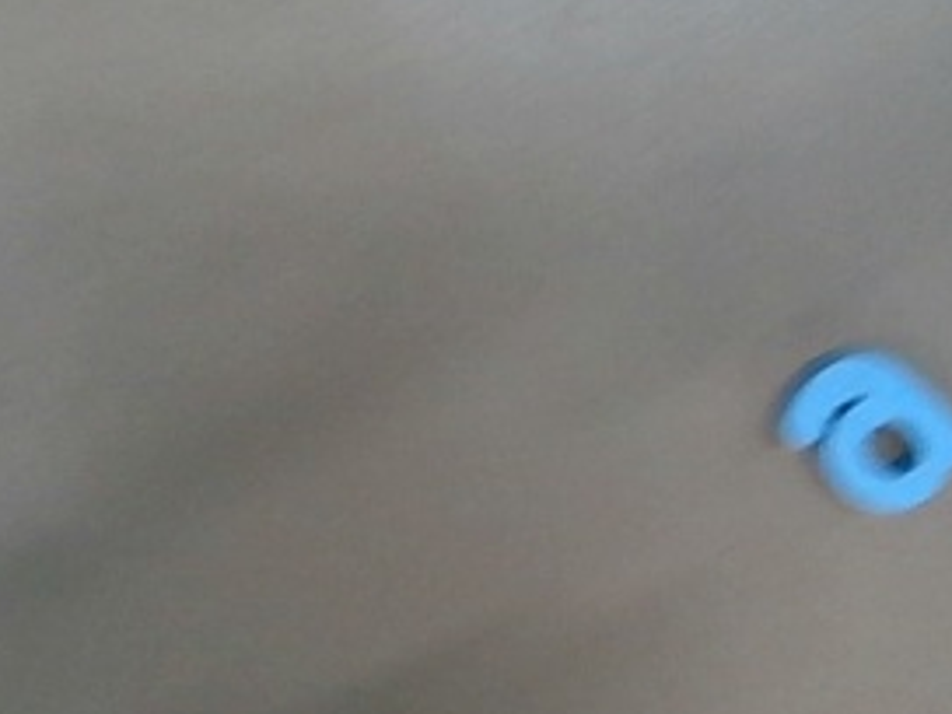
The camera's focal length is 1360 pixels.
Question: Check this for me: is the blue letter narrower than 0.7 inches?
Answer: no

Question: Horizontally speaking, does the blue letter need to move left or right to be in the middle of the image?
Answer: left

